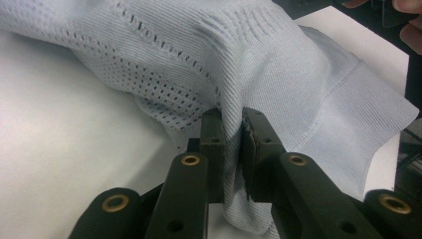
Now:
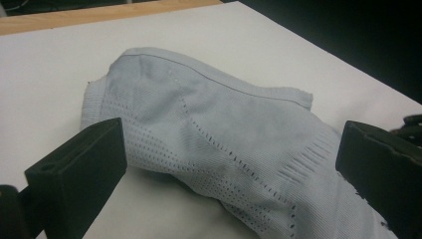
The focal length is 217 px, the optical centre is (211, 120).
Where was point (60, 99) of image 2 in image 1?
out of view
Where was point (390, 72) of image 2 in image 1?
out of view
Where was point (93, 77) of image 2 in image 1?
out of view
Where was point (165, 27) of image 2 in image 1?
out of view
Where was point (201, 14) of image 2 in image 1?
out of view
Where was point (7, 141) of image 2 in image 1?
out of view
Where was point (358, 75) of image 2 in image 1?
out of view
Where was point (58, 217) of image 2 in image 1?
out of view
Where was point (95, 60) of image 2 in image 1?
out of view
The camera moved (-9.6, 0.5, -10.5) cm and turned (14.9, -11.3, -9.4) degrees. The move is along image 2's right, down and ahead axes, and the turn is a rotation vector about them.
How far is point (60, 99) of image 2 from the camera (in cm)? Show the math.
Same point in image 1: out of view, so can't triangulate
Estimated depth ≈ 22.8 cm
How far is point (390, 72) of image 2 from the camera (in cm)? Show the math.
Same point in image 1: out of view, so can't triangulate
Estimated depth ≈ 45.4 cm
